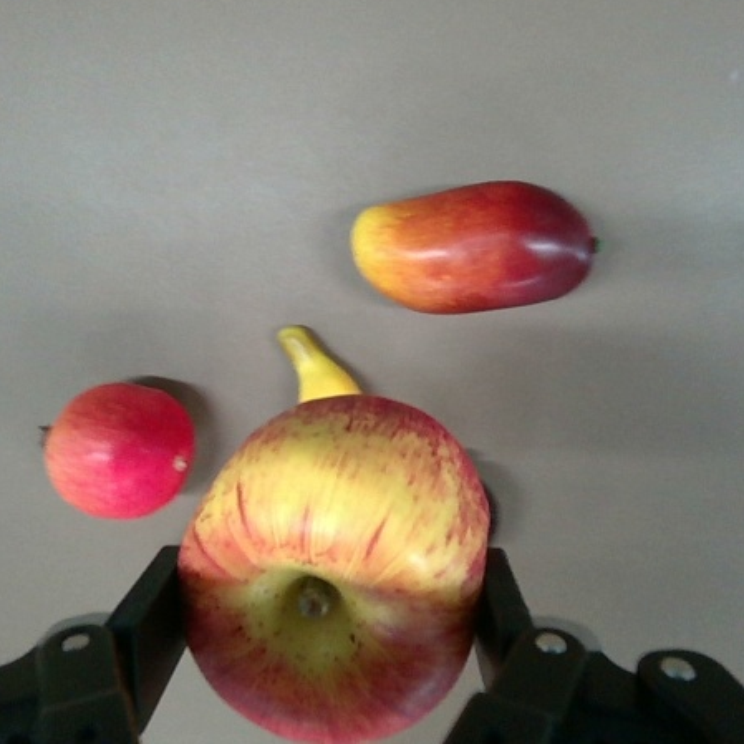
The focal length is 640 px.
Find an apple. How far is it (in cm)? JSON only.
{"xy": [333, 512], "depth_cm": 12.2}
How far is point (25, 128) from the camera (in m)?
0.369
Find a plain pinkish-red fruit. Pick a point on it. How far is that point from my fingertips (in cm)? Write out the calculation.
Where the fingertips would meet: pixel (331, 596), depth ≈ 16.4 cm
Plain pinkish-red fruit: pixel (120, 449), depth ≈ 33.6 cm
Forward = object depth - fingertip depth = 33.6 - 16.4 = 17.2 cm
Right of the fingertips ≈ -12.1 cm
Down from the fingertips ≈ -1.2 cm
Straight-line distance = √(forward² + right² + down²) = √(17.2² + (-12.1)² + (-1.2)²) = 21.1 cm
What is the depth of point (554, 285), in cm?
31.6
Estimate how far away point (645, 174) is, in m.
0.343
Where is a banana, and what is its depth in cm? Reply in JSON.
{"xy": [315, 367], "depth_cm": 36.3}
